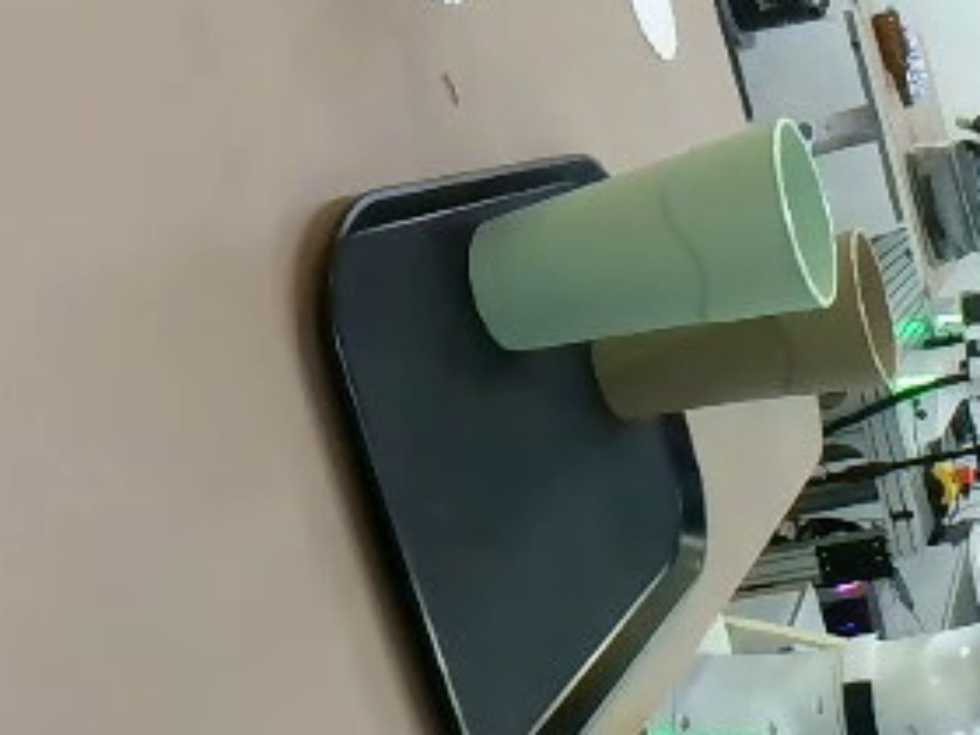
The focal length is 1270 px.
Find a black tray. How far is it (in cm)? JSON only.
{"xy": [540, 519], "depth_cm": 61.0}
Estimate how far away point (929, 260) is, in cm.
234.5
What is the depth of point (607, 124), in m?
0.811
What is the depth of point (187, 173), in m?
0.417
